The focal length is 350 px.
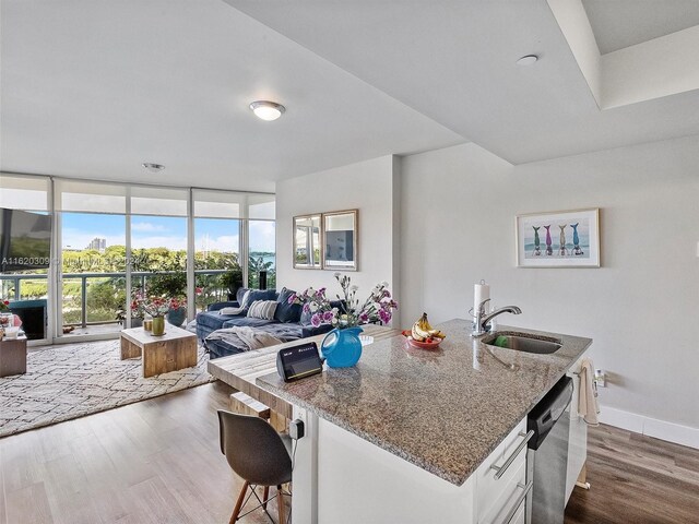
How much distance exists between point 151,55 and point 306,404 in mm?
2186

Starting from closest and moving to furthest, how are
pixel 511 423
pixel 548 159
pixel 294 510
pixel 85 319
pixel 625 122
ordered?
1. pixel 511 423
2. pixel 294 510
3. pixel 625 122
4. pixel 548 159
5. pixel 85 319

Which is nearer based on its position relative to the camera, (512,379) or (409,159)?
(512,379)

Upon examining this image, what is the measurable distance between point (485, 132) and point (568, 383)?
166cm

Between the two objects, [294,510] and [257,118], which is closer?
[294,510]

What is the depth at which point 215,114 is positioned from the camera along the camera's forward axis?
9.80ft

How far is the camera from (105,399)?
10.9 feet

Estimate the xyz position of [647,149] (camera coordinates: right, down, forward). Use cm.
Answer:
(226, -86, 269)

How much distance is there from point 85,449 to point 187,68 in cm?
271

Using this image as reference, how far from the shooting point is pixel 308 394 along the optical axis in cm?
126

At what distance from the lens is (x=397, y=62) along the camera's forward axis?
1.57 meters

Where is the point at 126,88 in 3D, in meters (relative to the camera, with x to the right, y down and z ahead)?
(-1.60, -1.24, 2.53)

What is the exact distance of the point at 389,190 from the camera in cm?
421

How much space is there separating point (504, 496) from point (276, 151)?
3.85 metres

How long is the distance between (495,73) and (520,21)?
367 mm

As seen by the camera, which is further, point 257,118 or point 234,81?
point 257,118

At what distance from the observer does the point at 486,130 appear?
94.2 inches

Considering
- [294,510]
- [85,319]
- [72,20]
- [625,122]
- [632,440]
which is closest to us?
[294,510]

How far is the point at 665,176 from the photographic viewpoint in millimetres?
2627

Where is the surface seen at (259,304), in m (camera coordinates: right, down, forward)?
(-1.28, 0.60, 5.05)

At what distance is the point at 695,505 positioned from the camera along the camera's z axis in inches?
77.2

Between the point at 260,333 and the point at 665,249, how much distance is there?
3.45 meters

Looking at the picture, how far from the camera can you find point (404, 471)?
1.02m
